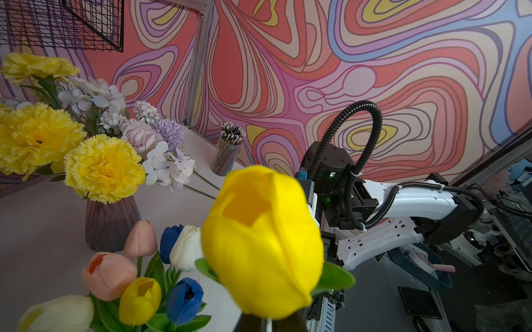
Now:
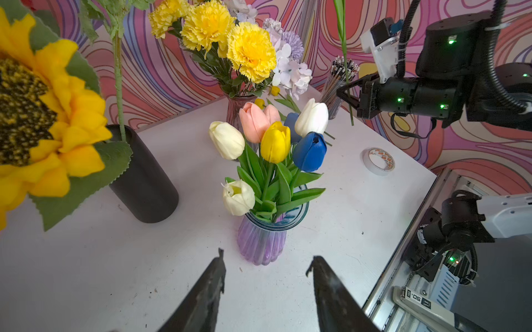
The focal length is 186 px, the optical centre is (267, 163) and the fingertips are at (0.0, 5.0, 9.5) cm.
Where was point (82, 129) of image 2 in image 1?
out of view
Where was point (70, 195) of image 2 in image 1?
out of view
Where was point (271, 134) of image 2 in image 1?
[130, 302]
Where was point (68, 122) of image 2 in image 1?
out of view
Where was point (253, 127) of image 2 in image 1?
[105, 287]
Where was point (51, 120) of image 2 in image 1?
out of view
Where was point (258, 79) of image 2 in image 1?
[120, 199]
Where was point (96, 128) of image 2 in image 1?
out of view
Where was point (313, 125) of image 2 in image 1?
[189, 259]
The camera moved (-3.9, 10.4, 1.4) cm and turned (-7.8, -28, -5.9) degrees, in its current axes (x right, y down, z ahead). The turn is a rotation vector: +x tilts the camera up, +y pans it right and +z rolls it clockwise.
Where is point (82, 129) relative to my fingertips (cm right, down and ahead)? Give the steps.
Same point in image 1: out of view, so can't triangulate
Depth ~ 8.6 cm
Right of the camera ~ -8.6 cm
Down from the camera ~ -1.4 cm
From the fingertips = (right, down, depth) - fingertips = (-8.6, -1.4, 8.6) - (0.0, 5.0, 9.5) = (-8.6, -6.4, -0.9) cm
Between the fingers? no
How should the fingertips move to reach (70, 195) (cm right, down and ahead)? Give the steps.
Same point in image 1: out of view, so can't triangulate
Depth ~ 12.9 cm
Right of the camera = (x - centre x) * depth / focal length = (70 - 267) * 12.9 / 186 = -13.7 cm
Down from the camera = (y - centre y) * depth / focal length = (195 - 163) * 12.9 / 186 = 2.2 cm
From the fingertips = (right, down, depth) - fingertips = (-13.7, 2.2, 12.9) - (0.0, 5.0, 9.5) = (-13.7, -2.8, 3.4) cm
Between the fingers? no
